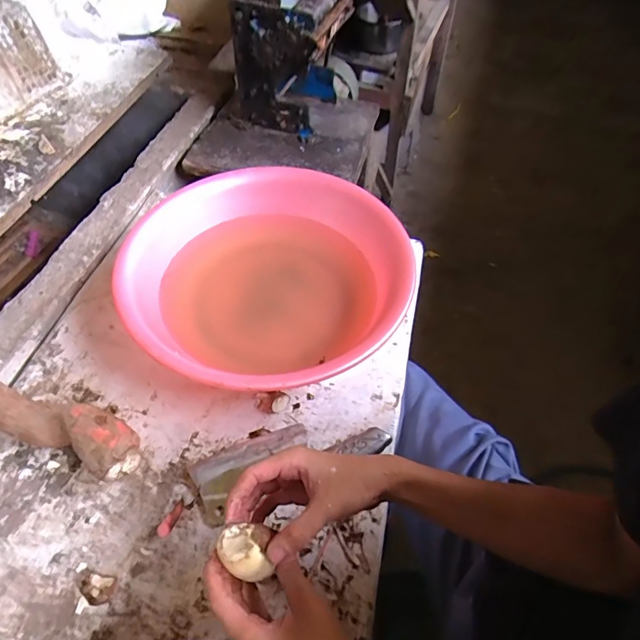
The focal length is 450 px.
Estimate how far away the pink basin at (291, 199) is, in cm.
68.1
